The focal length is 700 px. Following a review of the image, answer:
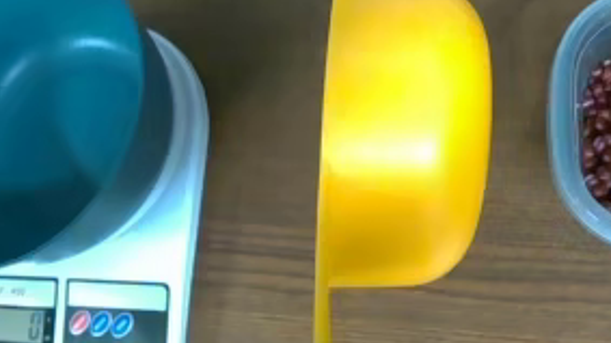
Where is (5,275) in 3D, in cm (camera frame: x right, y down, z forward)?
(-17.9, 6.2, 42.9)

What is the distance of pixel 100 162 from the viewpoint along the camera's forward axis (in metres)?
0.41

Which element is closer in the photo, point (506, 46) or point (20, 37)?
point (506, 46)

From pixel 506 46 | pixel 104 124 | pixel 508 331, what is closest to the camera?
pixel 508 331

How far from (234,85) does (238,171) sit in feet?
0.18

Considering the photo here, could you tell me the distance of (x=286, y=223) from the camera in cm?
40.0

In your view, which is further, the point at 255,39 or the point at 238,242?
the point at 255,39

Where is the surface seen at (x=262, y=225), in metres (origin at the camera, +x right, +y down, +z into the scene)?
(-0.024, 0.031, 0.405)

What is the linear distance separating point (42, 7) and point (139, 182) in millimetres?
132

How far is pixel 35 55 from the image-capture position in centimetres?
42.8

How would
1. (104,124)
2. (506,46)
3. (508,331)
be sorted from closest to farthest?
1. (508,331)
2. (506,46)
3. (104,124)

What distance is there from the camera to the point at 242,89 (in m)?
0.43

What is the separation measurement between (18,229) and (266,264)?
142 millimetres

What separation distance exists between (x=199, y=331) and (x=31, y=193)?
0.417 ft

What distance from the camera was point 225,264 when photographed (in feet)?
1.33

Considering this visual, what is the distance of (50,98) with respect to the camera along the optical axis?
1.407 feet

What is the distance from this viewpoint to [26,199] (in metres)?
0.41

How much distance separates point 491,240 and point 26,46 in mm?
292

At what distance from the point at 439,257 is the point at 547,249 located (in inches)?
10.09

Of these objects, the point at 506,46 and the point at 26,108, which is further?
the point at 26,108

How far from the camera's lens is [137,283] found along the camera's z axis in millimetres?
397

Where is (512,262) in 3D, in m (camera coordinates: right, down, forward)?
(0.106, 0.046, 0.353)

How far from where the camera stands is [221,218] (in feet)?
1.36
